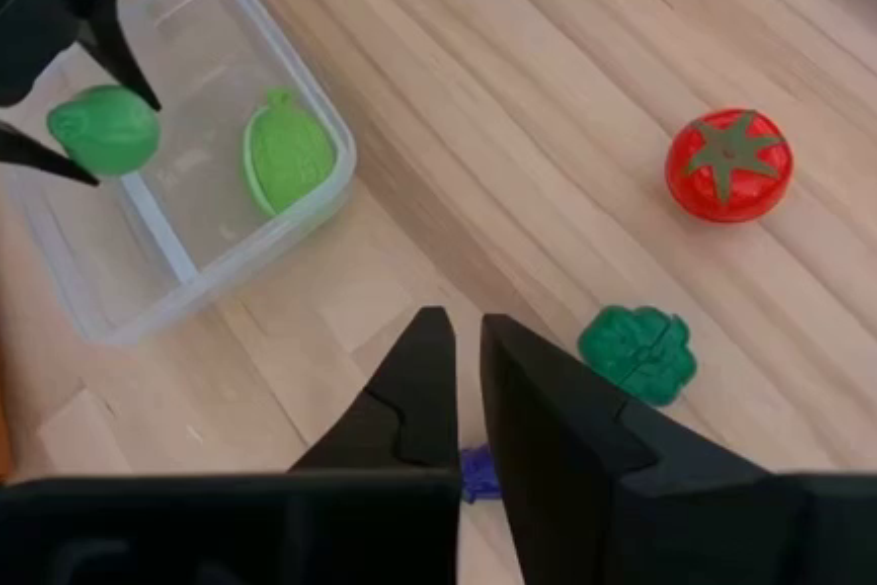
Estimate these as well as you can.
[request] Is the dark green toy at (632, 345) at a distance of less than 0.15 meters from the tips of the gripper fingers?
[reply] No
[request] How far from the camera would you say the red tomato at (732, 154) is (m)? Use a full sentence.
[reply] The red tomato at (732, 154) sits 0.299 meters from the camera.
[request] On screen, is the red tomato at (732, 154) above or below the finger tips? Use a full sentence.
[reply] The red tomato at (732, 154) appears above the finger tips in the shot.
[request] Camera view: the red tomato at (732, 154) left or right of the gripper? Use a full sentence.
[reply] Measured against the claw, the red tomato at (732, 154) lies right.
